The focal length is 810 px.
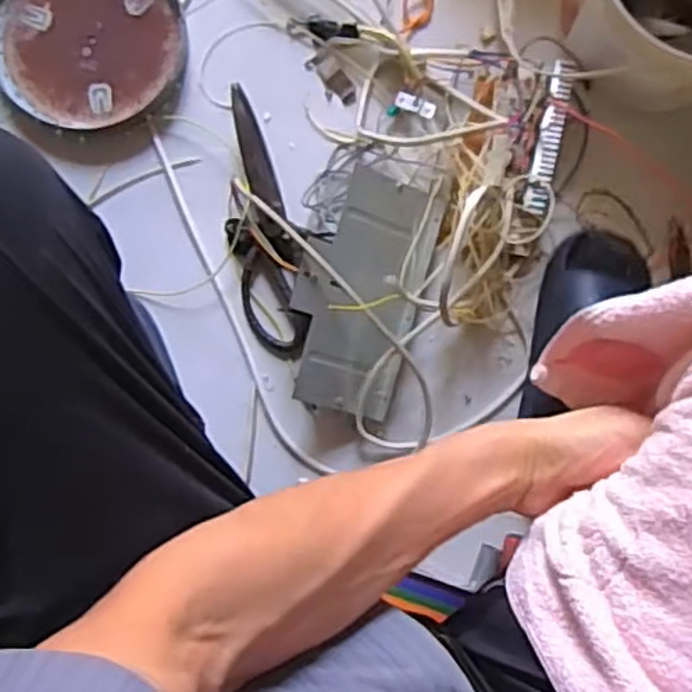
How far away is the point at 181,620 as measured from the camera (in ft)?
1.170

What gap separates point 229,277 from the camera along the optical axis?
83.9cm

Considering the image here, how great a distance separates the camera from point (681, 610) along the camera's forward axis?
1.246ft

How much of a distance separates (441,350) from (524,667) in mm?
440

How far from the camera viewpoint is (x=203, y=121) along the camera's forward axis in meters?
0.856

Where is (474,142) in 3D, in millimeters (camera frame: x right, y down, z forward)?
(127, -198, 817)

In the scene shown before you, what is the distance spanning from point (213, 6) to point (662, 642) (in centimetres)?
74.1

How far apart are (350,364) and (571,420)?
34.0 centimetres

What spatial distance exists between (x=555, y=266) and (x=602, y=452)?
15.29 inches

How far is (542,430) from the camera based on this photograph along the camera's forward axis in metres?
0.485

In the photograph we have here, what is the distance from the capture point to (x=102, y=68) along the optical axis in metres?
0.859

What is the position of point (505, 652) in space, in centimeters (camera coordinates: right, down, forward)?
(9.2, 17.8, 45.5)

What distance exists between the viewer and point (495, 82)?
84.4cm

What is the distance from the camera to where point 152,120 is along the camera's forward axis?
85.2cm

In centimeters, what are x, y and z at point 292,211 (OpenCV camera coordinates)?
(-5.5, -13.3, 83.5)

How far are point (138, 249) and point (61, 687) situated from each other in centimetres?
61.3

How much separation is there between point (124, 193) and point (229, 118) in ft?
0.439

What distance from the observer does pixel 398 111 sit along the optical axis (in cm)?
85.2
